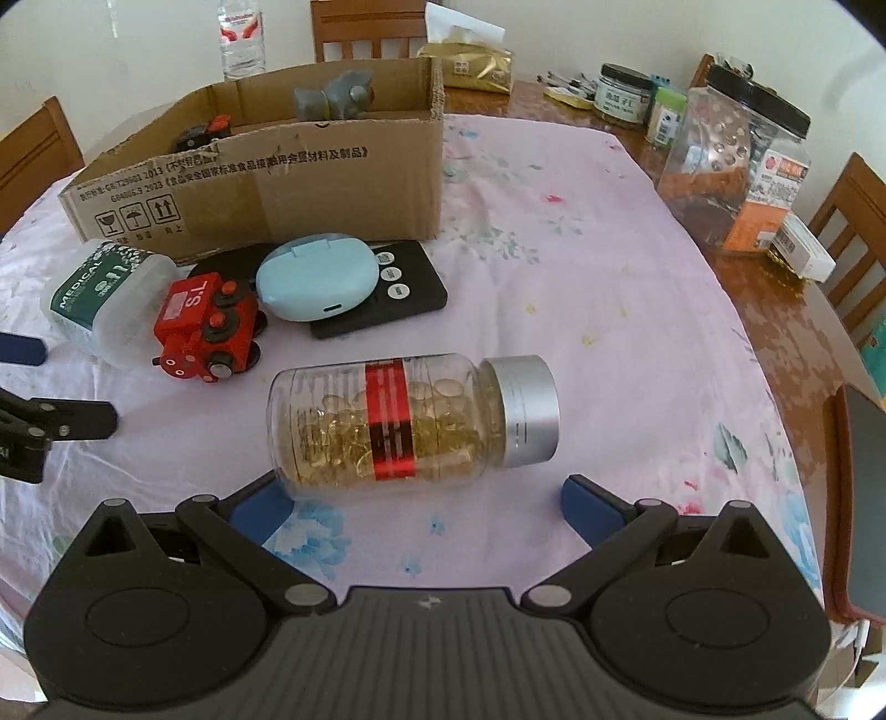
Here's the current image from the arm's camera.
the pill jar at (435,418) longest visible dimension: 0.088 meters.
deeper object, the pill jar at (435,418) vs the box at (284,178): The box.
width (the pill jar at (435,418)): 0.036 meters.
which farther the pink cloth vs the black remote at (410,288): The pink cloth.
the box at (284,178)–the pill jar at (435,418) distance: 0.156 meters.
